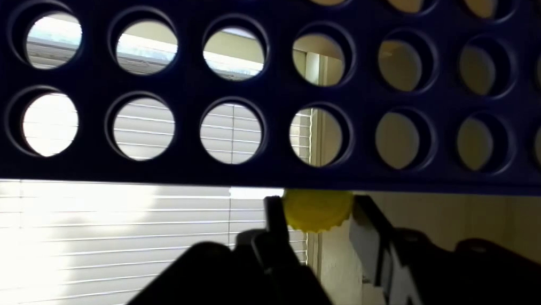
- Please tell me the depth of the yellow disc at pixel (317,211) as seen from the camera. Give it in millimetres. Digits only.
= 163
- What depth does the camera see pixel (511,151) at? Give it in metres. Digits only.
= 0.175
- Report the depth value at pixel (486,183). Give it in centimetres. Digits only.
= 17.1
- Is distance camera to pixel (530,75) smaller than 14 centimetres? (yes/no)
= no
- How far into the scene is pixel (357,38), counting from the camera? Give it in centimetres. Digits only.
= 16.4
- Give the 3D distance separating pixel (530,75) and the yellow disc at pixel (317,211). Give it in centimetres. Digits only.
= 11.0
